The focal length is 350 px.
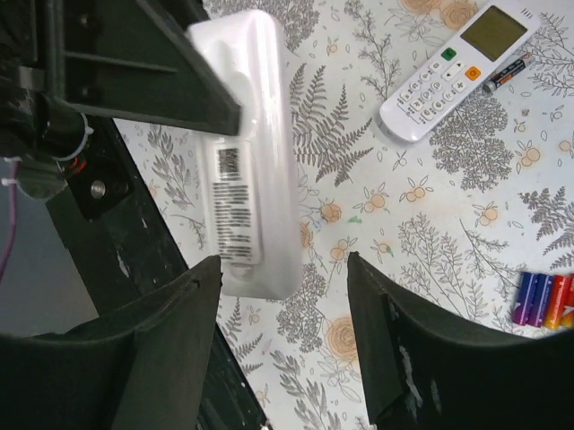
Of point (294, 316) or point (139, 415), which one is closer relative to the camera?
point (139, 415)

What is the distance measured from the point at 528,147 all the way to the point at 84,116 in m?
0.445

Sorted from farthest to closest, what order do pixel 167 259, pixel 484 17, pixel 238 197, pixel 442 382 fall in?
1. pixel 167 259
2. pixel 484 17
3. pixel 238 197
4. pixel 442 382

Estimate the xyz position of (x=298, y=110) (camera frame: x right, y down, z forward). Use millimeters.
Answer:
(11, -106, 346)

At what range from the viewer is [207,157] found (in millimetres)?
161

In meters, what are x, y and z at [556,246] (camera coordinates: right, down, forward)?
(0.218, 0.023, 0.282)

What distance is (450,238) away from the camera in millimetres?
303

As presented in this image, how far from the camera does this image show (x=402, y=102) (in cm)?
30.0

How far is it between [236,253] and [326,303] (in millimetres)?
184

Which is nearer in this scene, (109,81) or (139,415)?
(139,415)

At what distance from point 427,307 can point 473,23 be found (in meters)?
0.299

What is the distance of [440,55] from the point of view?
296mm

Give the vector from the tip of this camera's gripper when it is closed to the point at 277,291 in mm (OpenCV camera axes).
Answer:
(-3, 15, 17)

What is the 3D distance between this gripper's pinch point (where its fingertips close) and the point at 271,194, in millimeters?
31

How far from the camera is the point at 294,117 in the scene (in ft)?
1.134

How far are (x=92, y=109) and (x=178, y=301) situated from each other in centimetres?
11.3

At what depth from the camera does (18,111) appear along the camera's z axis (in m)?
0.295

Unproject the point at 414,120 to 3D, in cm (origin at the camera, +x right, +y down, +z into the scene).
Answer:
(10.7, -8.3, 29.6)

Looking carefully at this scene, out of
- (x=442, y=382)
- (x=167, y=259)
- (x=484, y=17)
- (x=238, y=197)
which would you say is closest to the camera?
(x=442, y=382)

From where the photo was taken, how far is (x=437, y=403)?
6.3cm

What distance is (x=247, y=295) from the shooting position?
0.173 meters

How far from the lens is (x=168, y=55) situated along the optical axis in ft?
0.487

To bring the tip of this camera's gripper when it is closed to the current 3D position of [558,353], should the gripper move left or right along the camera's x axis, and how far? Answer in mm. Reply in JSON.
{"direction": "right", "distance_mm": 31}

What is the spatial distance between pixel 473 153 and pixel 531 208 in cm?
6.4

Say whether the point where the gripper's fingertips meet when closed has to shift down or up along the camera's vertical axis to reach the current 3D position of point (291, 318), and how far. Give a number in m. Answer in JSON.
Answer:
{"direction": "down", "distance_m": 0.075}

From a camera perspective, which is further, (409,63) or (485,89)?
(409,63)

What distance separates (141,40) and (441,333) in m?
0.159
